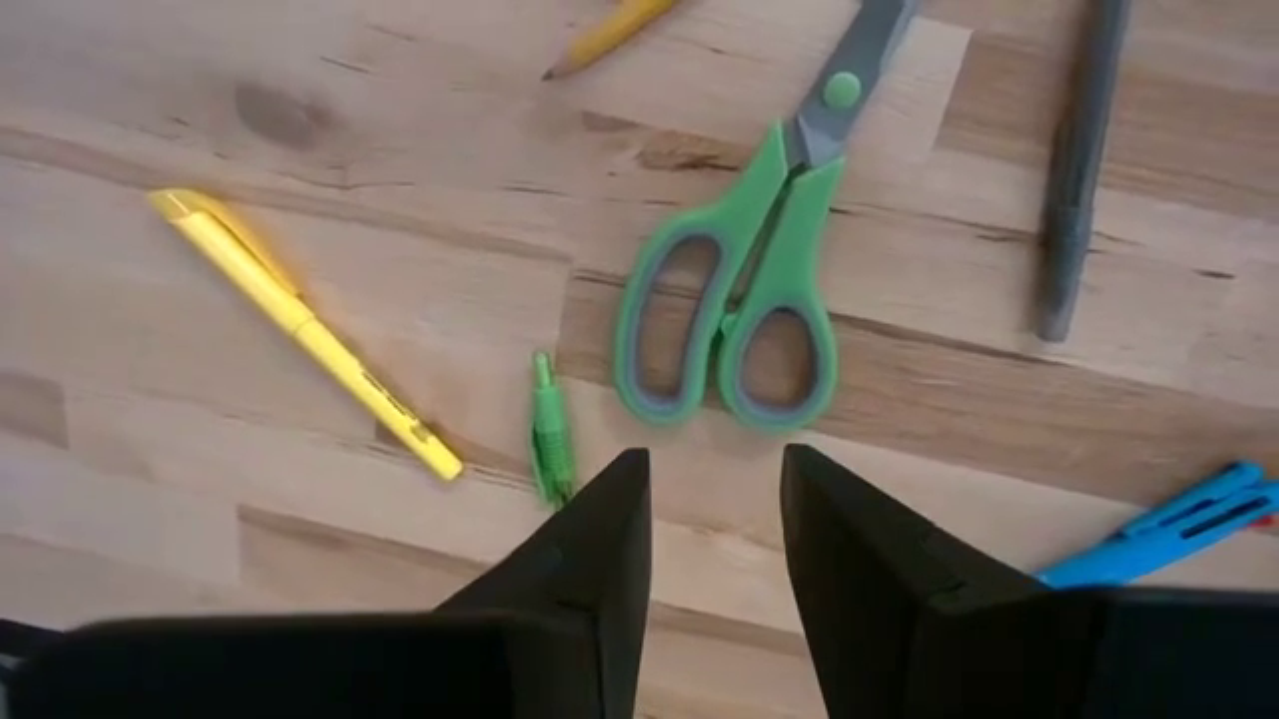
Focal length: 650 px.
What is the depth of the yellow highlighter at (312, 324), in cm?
21.8
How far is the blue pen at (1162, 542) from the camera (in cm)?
21.3
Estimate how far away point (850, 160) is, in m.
0.195
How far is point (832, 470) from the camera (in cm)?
9.3
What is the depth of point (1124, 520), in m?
0.229
